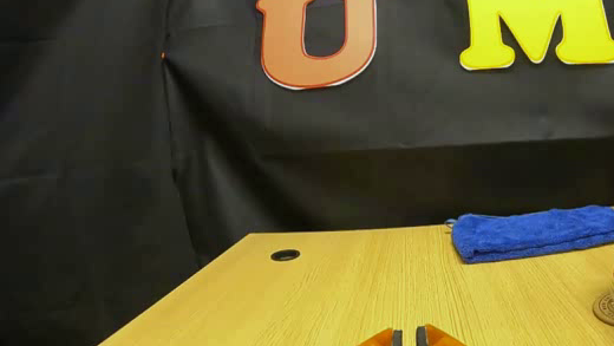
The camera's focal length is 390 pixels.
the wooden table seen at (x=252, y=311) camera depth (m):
0.454
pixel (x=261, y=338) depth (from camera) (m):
0.382
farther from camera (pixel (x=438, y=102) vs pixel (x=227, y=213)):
pixel (x=227, y=213)
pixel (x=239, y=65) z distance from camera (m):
0.855
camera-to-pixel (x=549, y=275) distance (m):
0.409
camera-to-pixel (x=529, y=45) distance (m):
0.605
